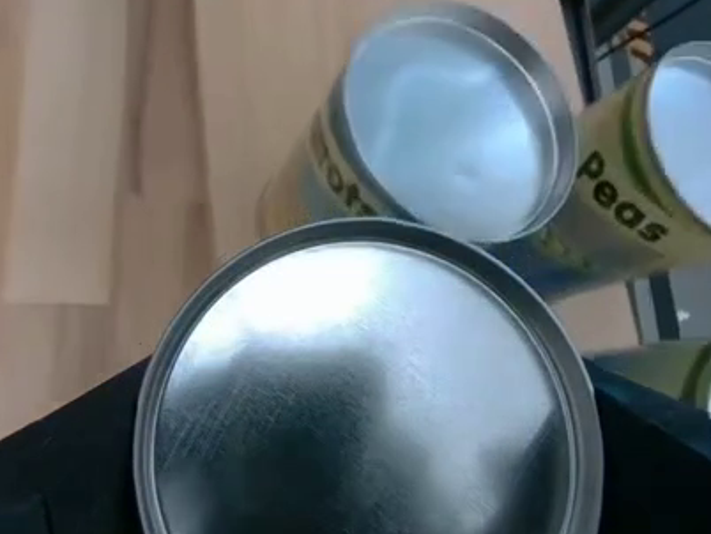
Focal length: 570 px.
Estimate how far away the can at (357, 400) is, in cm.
8.4
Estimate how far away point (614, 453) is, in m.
0.08
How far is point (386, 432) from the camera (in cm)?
8.6
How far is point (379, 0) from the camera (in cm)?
27.3
